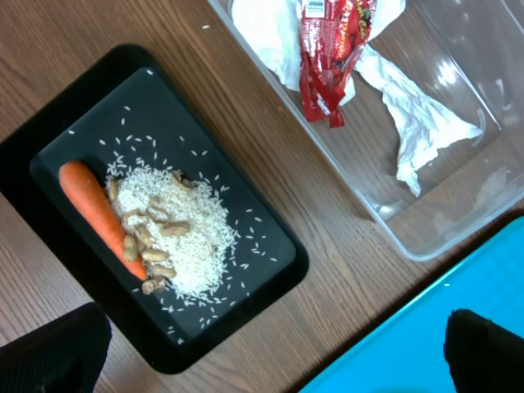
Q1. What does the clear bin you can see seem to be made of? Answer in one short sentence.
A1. It seems to be made of transparent plastic.

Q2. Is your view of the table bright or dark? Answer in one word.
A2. Bright

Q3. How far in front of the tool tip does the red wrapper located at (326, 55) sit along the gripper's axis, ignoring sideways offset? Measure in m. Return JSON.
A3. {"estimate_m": 0.269}

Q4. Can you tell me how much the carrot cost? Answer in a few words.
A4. Can't tell from the photo.

